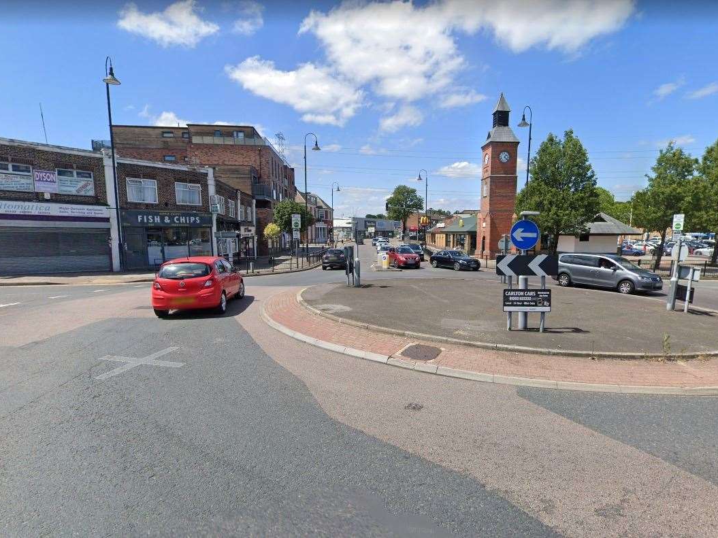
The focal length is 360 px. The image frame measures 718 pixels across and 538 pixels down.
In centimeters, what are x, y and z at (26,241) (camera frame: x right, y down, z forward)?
(-1859, -155, 2049)

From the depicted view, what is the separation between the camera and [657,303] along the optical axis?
1089cm

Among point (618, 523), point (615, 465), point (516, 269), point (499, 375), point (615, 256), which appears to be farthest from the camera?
point (615, 256)

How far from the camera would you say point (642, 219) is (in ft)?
86.6

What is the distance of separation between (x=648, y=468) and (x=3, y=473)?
227 inches

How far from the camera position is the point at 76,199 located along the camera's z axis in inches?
854

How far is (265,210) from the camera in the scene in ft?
147

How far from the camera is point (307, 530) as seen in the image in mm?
2595

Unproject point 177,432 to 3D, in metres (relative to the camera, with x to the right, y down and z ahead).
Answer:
(-1.94, 1.76, 3.90)

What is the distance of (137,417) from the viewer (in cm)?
421

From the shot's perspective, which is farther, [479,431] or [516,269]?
[516,269]

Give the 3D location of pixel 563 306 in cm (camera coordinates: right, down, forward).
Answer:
(596, 109, 1035)

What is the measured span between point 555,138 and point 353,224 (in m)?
20.8

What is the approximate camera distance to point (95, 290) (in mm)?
15421

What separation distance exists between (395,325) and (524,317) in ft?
9.08

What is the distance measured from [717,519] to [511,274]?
16.9 ft

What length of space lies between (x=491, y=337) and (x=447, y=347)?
3.36 ft

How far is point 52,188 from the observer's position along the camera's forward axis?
2084 centimetres

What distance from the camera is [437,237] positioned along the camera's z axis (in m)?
71.6

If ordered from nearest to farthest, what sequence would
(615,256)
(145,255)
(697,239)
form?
(615,256) → (145,255) → (697,239)

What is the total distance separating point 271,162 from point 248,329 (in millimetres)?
42950

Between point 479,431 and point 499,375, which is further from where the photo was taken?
point 499,375

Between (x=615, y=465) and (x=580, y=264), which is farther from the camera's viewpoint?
(x=580, y=264)
